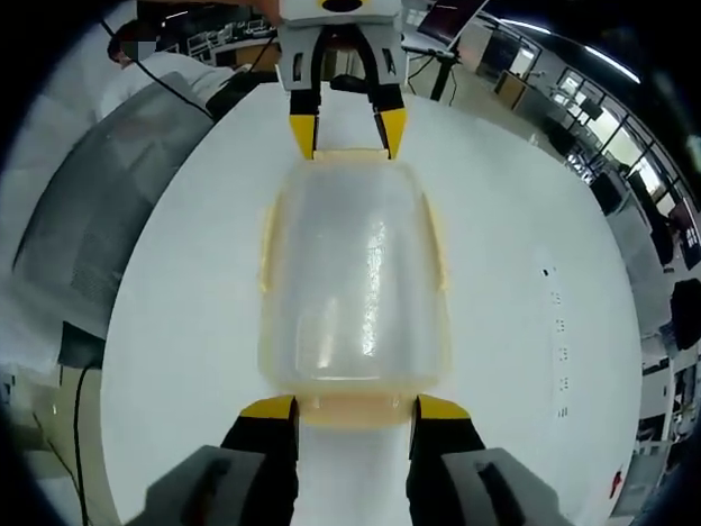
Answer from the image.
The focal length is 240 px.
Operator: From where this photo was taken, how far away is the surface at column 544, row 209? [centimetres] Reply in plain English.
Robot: Relative to the camera, the surface at column 544, row 209 sits at a depth of 34.5 cm.
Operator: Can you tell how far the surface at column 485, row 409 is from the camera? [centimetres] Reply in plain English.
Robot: The z-distance from the camera to the surface at column 485, row 409 is 17.7 cm.
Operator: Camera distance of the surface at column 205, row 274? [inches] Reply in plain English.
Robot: Looking through the camera, the surface at column 205, row 274 is about 8.5 in away.
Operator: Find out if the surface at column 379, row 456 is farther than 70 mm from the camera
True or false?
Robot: true
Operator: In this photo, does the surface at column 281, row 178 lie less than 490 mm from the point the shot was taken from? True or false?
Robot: true
